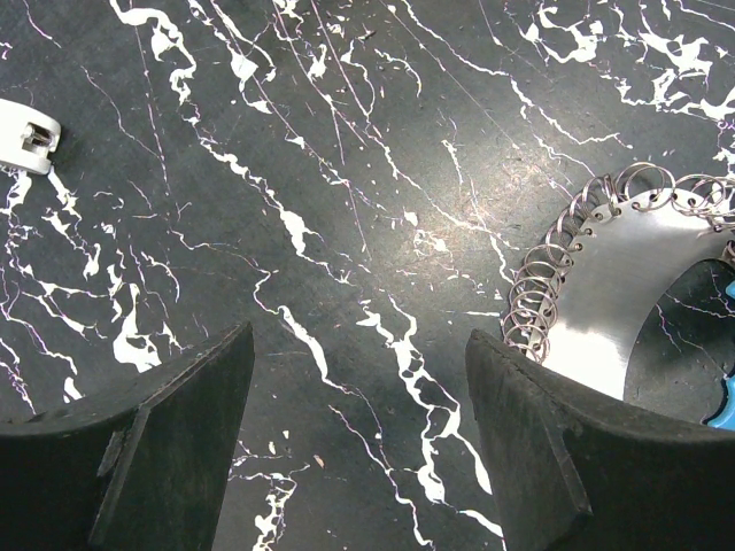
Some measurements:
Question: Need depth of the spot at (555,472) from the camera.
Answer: 79 millimeters

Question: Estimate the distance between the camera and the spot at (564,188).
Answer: 243 millimeters

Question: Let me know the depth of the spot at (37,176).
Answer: 299 millimeters

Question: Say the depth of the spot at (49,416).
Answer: 76 millimeters

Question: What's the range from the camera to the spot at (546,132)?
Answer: 247 millimeters

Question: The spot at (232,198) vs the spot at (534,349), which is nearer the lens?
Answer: The spot at (534,349)

